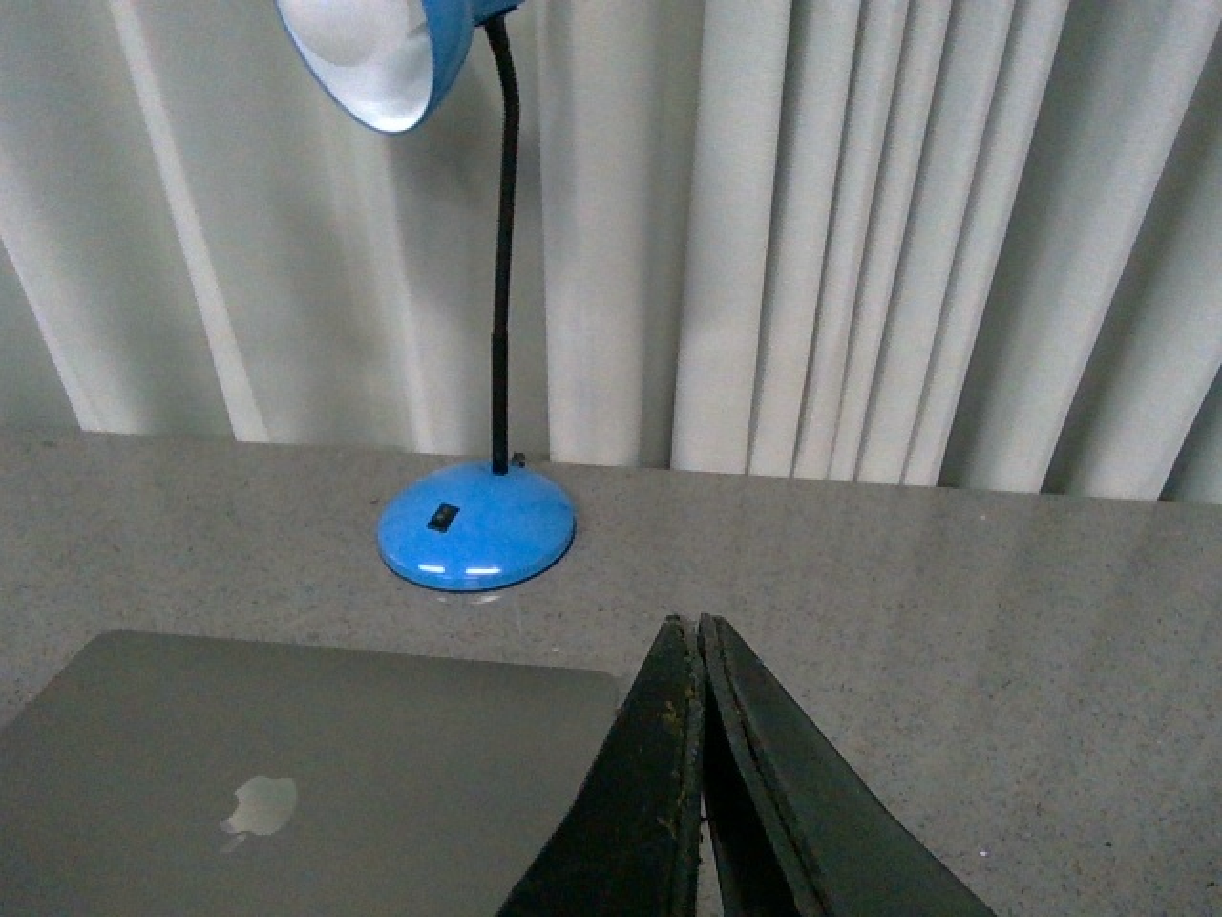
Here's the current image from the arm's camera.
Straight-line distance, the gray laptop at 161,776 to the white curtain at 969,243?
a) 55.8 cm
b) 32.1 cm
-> a
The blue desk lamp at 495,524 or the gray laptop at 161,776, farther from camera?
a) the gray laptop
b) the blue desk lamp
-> b
